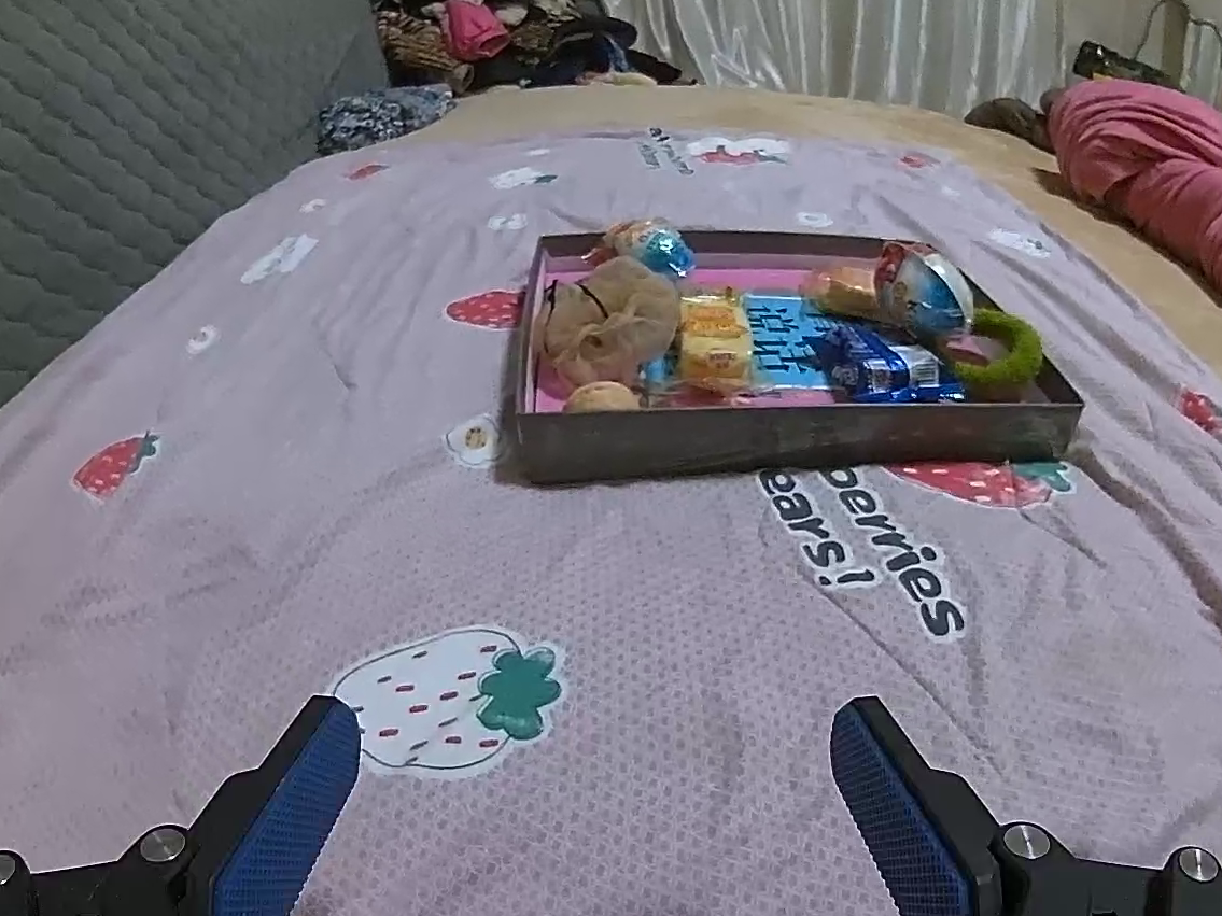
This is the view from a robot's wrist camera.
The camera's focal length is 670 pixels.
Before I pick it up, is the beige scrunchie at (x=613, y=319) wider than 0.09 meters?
No.
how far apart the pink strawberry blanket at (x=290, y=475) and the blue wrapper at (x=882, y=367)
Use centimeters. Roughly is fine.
The segment joining the pink strawberry blanket at (x=290, y=475) and the blue wrapper at (x=882, y=367) has a length of 30 centimeters.
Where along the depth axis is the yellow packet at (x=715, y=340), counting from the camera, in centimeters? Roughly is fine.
From where the picture was taken, the yellow packet at (x=715, y=340) is about 34 centimeters away.
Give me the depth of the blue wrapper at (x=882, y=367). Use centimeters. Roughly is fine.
The camera sees the blue wrapper at (x=882, y=367) at a depth of 32 centimeters.
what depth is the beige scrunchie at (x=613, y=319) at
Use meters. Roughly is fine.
The estimated depth of the beige scrunchie at (x=613, y=319) from the camera is 0.34 meters.
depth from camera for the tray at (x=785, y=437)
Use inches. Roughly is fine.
From the lens, the tray at (x=785, y=437) is about 12 inches away.
